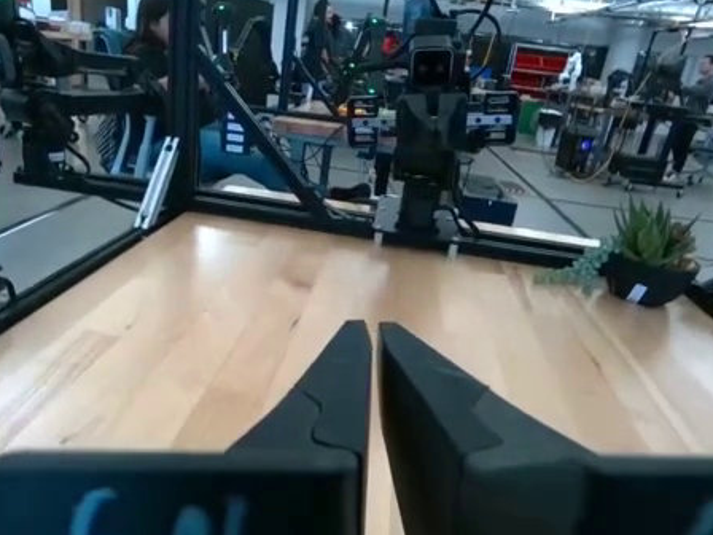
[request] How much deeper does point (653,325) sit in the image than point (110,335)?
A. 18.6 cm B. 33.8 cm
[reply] A.
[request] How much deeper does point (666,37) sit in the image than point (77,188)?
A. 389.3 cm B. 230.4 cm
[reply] A.
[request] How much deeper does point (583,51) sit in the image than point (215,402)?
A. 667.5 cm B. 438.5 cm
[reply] B.
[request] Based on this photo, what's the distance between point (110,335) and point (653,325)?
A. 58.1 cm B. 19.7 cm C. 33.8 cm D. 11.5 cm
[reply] A.
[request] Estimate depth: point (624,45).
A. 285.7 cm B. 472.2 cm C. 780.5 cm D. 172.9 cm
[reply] B.
